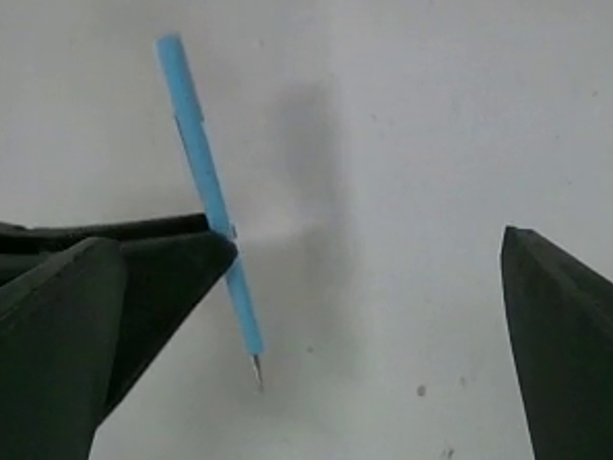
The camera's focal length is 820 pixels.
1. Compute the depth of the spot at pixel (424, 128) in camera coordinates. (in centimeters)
31.5
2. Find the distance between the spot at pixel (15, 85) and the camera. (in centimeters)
62.2
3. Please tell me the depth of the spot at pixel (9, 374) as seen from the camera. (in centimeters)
10.3
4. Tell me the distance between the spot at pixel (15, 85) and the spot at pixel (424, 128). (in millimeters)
413
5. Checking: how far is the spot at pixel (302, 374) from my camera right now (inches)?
15.9
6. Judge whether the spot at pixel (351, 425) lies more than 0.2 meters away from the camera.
Yep.
